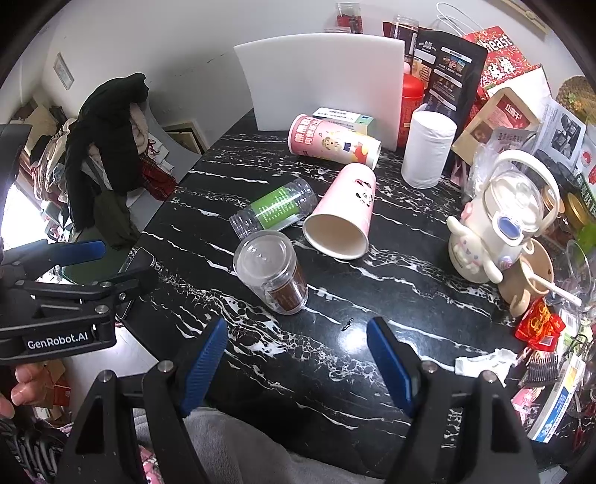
Is the green label at [272, 209] under 5 inches wide? Reply YES or NO.
YES
With the green label at [272, 209] as the reference, is the brown label at [290, 295] down or up on screen?
down
how far and which way, in camera directions (left/right, up/down, forward/back), is the pink paper cup at [338, 226] from the green label at [272, 209]? Use inches.
right by 3.7 inches, down by 1.0 inches, back by 0.2 inches
